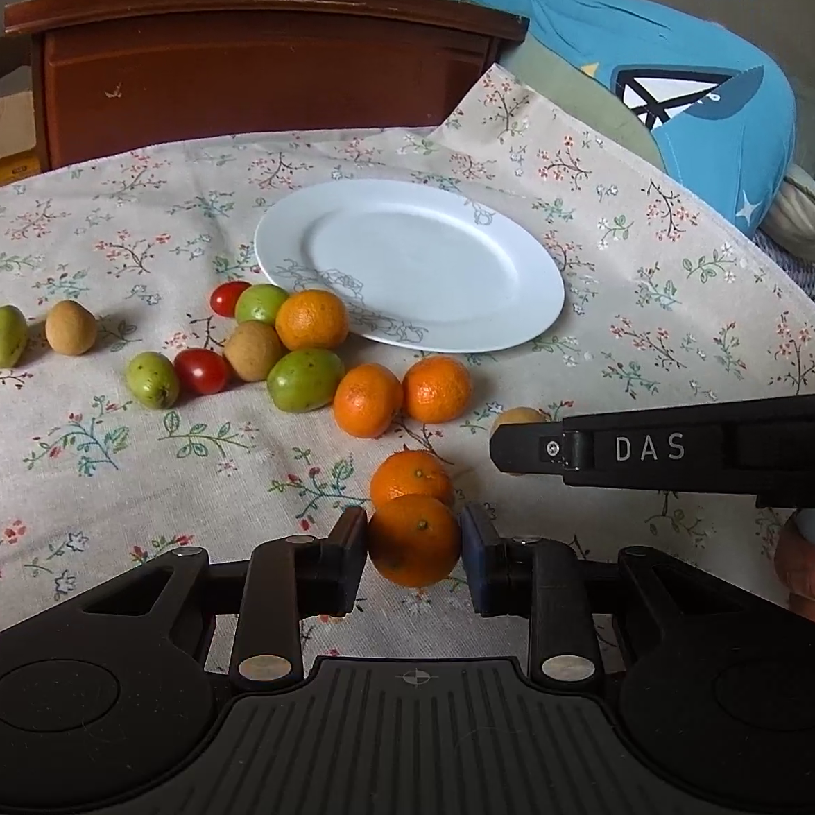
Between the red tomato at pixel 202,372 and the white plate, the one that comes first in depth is the red tomato.
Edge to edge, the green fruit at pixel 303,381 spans 4 centimetres.
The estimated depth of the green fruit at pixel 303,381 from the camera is 22 centimetres.
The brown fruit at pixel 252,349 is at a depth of 23 centimetres.
